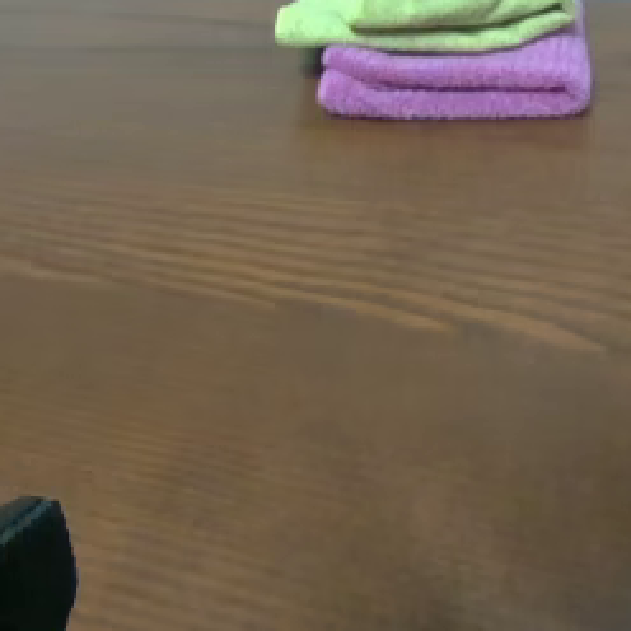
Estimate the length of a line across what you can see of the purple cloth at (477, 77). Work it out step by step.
Real size ≈ 14.8 cm
Opposite edges: (318, 97), (589, 64)
Size in the image = √((589 − 318)² + (97 − 64)²) = 273 px
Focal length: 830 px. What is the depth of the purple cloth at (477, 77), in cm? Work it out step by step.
Depth = focal length × real size / size in the image = 830 × 14.8 / 273 = 45.0 cm
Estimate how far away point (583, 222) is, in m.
0.383
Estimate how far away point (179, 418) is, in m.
0.305
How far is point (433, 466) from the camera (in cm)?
28.3
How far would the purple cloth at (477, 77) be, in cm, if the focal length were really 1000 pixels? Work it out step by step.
Depth = focal length × real size / size in the image = 1000 × 14.8 / 273 = 54.2 cm
